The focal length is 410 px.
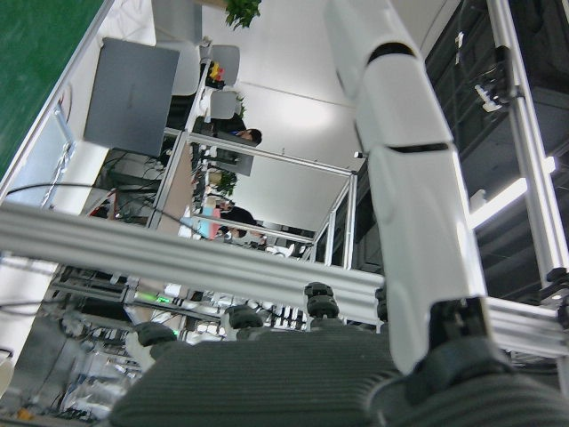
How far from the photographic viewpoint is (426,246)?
9.6 cm

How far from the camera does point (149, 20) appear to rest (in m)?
1.490

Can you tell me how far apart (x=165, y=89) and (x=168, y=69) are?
0.054 m

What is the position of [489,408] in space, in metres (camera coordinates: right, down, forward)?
(0.034, 0.032, 0.069)

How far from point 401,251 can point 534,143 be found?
31.12 inches

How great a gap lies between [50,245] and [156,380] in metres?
0.483

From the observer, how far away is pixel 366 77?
0.461ft

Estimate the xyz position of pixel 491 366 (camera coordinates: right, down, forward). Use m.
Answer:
(0.038, 0.028, 0.075)

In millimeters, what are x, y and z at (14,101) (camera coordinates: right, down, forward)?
(-251, -106, 380)

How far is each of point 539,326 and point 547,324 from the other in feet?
0.041

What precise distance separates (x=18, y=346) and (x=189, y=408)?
1.168m

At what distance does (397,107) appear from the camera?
0.429 feet

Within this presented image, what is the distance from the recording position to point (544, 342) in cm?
59.4

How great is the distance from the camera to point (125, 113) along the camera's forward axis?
116.9cm

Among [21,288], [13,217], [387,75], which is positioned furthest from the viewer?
[21,288]

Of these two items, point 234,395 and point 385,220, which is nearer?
point 234,395

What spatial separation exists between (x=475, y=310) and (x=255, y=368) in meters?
0.050

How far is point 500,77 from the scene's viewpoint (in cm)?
78.6

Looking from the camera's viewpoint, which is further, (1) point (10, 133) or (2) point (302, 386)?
(1) point (10, 133)

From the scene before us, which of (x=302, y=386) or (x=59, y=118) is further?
(x=59, y=118)

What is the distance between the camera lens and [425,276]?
92mm

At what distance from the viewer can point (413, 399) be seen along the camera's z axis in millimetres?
81

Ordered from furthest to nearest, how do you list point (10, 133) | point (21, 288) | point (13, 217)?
1. point (21, 288)
2. point (13, 217)
3. point (10, 133)
